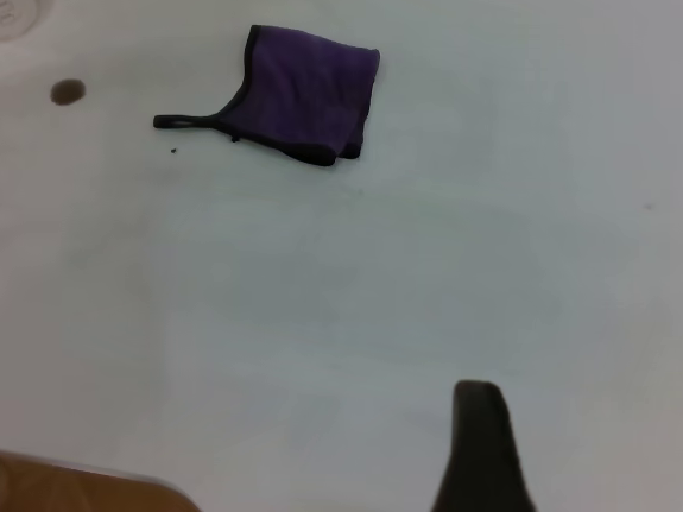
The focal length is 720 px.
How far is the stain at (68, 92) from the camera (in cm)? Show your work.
Actual size ≈ 2.8 cm
Opposite edges: (50, 92), (84, 92)
Size in pixels = 84 − 50 = 34 px
Depth = focal length × actual size ÷ size in pixels = 720 × 2.8 ÷ 34 = 59.3 cm
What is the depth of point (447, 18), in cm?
65.2
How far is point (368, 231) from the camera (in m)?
0.538
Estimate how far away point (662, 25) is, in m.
0.655
